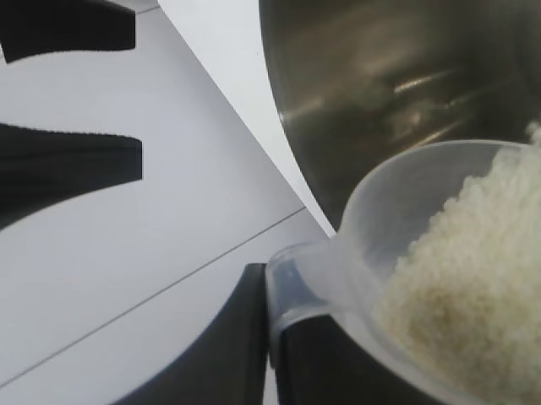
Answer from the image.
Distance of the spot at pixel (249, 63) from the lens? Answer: 0.451 m
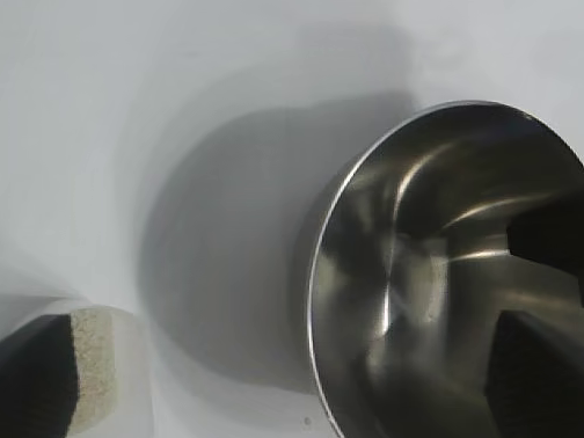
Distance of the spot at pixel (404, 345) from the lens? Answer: 0.389 m
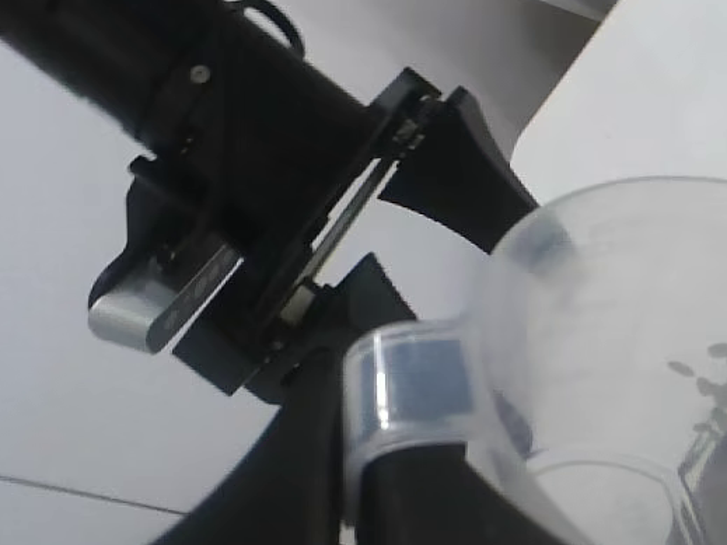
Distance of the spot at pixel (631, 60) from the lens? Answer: 0.519 m
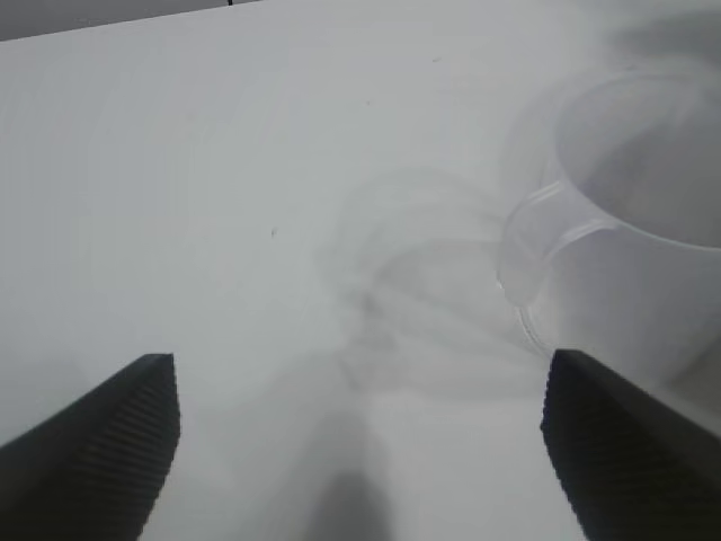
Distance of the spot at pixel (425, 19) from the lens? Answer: 0.373 m
